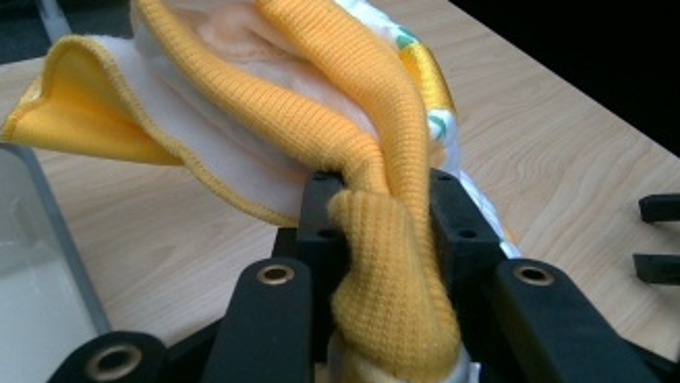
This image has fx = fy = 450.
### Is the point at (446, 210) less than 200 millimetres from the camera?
Yes.

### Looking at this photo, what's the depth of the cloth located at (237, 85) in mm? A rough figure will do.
103 millimetres.

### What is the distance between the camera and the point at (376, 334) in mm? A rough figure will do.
72 millimetres.

